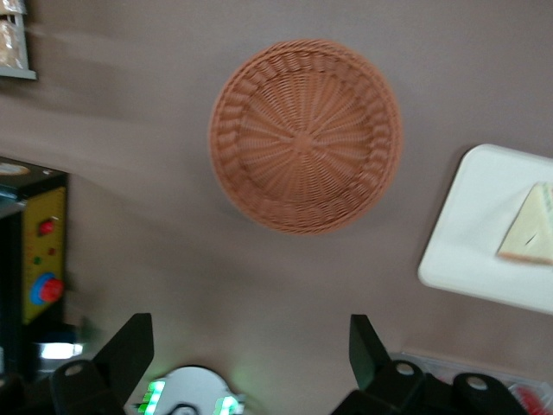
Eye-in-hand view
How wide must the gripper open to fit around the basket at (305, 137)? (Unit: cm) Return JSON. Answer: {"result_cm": 29}
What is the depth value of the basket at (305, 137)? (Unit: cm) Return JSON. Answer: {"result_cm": 55}
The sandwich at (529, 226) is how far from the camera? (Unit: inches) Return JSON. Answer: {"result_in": 23}
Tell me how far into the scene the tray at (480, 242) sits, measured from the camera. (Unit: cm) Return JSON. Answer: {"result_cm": 60}
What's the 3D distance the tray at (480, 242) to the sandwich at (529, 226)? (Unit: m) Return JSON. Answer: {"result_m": 0.08}
